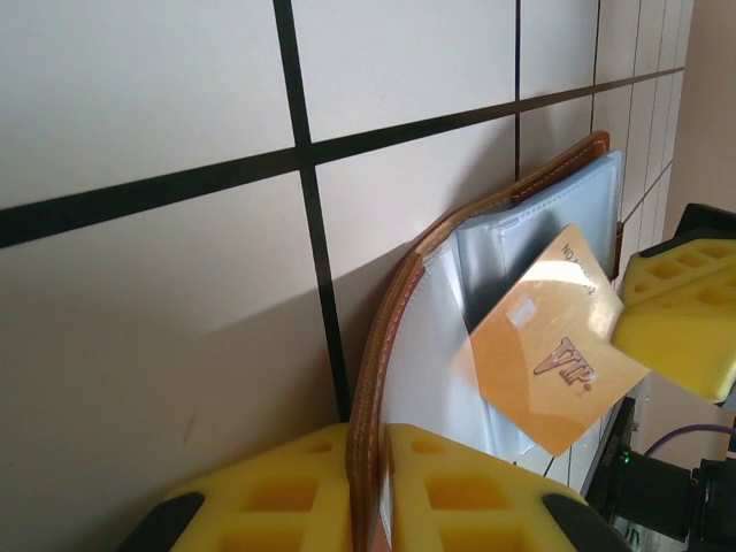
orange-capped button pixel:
not in frame
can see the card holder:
yes
